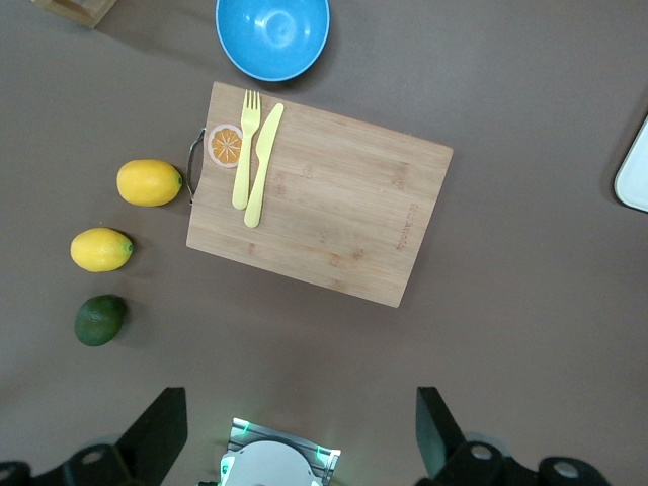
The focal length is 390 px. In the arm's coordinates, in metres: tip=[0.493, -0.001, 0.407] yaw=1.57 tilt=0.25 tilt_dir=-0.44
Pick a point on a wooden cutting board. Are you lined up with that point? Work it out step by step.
Wooden cutting board: pixel (334, 203)
Going straight down, the gripper lands at: (350, 202)
Gap right in the image ≈ -0.022 m
Gap up in the image ≈ 0.000 m
Image right, in the arm's axes = (cos(yaw), sin(yaw)) = (cos(1.57), sin(1.57)) = (0.001, 1.000)
Image up, in the arm's axes = (-sin(yaw), cos(yaw)) = (-1.000, 0.001)
Move = gap right × image right + gap up × image up = -0.022 × (0.001, 1.000) + 0.000 × (-1.000, 0.001) = (0.000, -0.022) m
Target = tip + move = (0.493, -0.001) + (0.000, -0.022) = (0.493, -0.023) m
Length of the move = √(0.000² + (-0.022)²) = 0.022 m
Lined up (within 0.02 m)? 0.022 ≥ 0.02, so no
